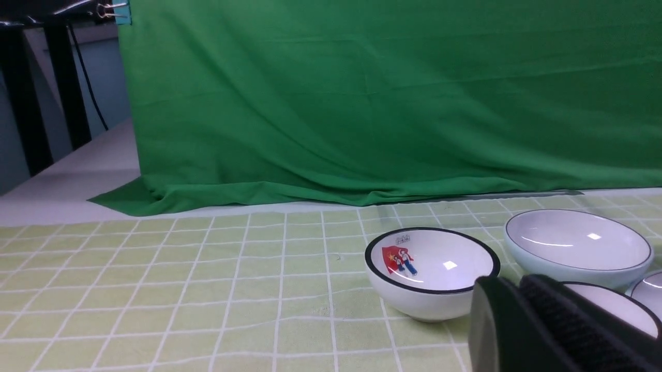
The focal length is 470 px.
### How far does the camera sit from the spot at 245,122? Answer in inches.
Maybe 24.5 inches.

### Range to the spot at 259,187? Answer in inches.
Maybe 25.3 inches.

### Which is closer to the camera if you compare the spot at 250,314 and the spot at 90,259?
The spot at 250,314 is closer to the camera.

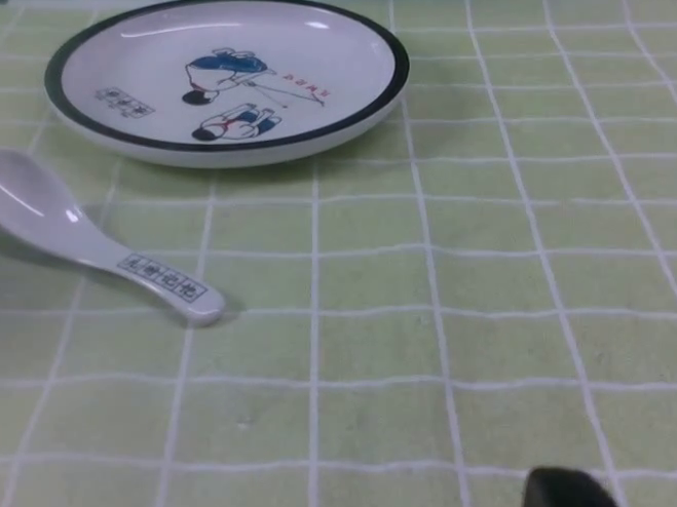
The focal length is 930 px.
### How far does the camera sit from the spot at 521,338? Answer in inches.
Maybe 14.0 inches.

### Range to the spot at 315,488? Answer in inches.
Maybe 11.6 inches.

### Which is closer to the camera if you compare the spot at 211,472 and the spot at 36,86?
The spot at 211,472 is closer to the camera.

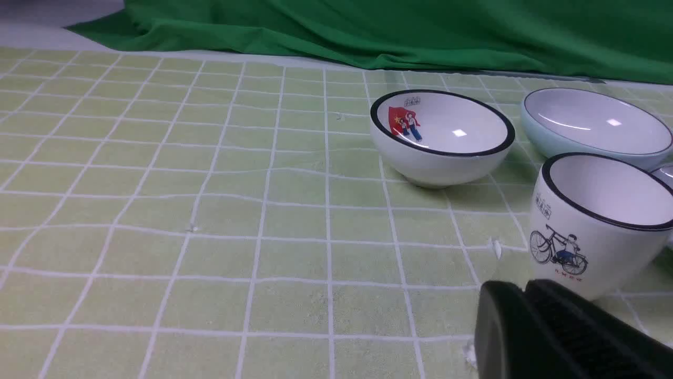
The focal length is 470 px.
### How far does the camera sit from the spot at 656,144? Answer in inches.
Maybe 15.7 inches.

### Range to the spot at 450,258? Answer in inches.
Maybe 12.6 inches.

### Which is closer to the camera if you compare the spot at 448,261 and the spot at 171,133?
The spot at 448,261 is closer to the camera.

